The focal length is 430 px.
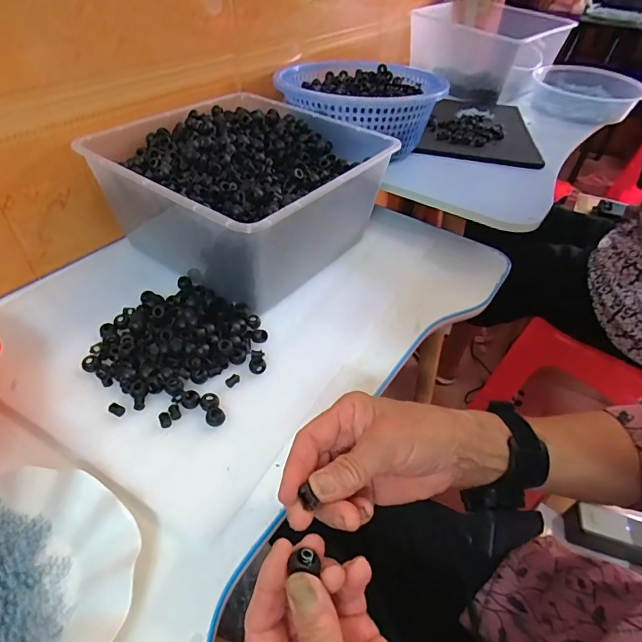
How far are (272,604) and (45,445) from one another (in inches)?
10.87

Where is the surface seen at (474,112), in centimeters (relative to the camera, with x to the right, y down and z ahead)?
(33.3, -45.1, 94.2)

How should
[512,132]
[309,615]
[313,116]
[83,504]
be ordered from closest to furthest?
1. [309,615]
2. [83,504]
3. [313,116]
4. [512,132]

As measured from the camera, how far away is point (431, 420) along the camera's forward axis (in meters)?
0.294

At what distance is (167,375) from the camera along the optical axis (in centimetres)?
43.4

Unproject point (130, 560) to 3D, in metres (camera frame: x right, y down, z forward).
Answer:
(-0.136, 0.170, 0.309)

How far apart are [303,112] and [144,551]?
593 millimetres

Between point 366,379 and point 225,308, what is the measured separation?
0.184 metres

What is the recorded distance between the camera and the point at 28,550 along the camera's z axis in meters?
0.321

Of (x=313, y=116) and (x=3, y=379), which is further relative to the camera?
(x=313, y=116)

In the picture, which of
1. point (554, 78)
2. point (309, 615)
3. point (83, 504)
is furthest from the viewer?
point (554, 78)

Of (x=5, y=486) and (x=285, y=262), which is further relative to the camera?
(x=285, y=262)

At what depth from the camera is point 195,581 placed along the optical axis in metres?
0.322

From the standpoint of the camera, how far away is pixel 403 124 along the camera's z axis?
67.4 cm

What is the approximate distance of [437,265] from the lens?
2.098ft

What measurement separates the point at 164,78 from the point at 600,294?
763 mm

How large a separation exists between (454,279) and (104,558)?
1.704ft

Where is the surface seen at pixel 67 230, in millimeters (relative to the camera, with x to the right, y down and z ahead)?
(-330, -117, 564)

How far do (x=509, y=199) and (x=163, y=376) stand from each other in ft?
2.173

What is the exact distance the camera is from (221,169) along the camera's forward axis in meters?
0.515

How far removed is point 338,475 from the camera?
0.269 m

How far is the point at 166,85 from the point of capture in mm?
630

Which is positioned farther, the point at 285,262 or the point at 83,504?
the point at 285,262
